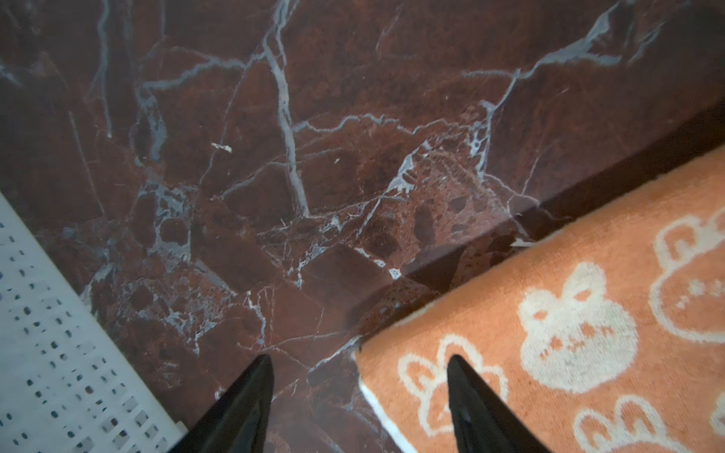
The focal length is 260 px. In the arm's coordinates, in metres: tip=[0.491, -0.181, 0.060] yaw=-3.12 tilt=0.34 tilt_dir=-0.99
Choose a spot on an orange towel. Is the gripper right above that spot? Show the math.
Orange towel: at (587, 327)
Where the gripper would land: (375, 307)
Error right in the picture: about 0.100 m
Error up in the picture: about 0.003 m
Picture right, in the arm's axes = (cos(yaw), sin(yaw)) = (cos(-3.12), sin(-3.12)) = (-1.000, -0.022)
Picture up, in the arm's axes = (-sin(yaw), cos(yaw)) = (0.022, -1.000)
Move = error right * picture right + error up * picture up = 0.100 * (-1.000, -0.022) + 0.003 * (0.022, -1.000) = (-0.100, -0.005) m
Goal = tip + move = (0.491, -0.181) + (-0.100, -0.005) = (0.391, -0.186) m
Distance to move = sqrt((-0.100)^2 + (-0.005)^2) = 0.100 m
Lined up (within 0.02 m)? 0.100 >= 0.02, so no
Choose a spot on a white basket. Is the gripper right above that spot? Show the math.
White basket: at (79, 403)
Where the gripper would land: (375, 307)
Error right in the picture: about -0.155 m
Error up in the picture: about -0.046 m
Picture right, in the arm's axes = (cos(yaw), sin(yaw)) = (cos(-3.12), sin(-3.12)) = (-1.000, -0.022)
Picture up, in the arm's axes = (-sin(yaw), cos(yaw)) = (0.022, -1.000)
Move = error right * picture right + error up * picture up = -0.155 * (-1.000, -0.022) + (-0.046) * (0.022, -1.000) = (0.154, 0.049) m
Goal = tip + move = (0.491, -0.181) + (0.154, 0.049) = (0.645, -0.132) m
Distance to move = sqrt(0.154^2 + 0.049^2) = 0.162 m
Lined up (within 0.02 m)? 0.162 >= 0.02, so no
